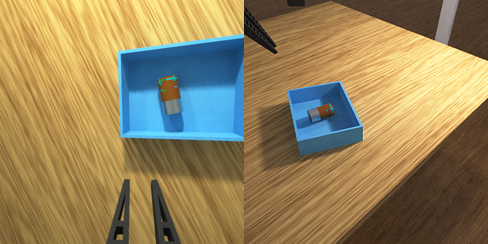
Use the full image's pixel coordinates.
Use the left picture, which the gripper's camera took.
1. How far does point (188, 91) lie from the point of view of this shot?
26cm
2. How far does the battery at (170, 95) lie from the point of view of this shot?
24cm
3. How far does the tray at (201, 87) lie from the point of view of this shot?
25cm
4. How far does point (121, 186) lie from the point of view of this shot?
33cm
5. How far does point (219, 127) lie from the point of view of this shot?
25cm
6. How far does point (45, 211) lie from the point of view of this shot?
40cm
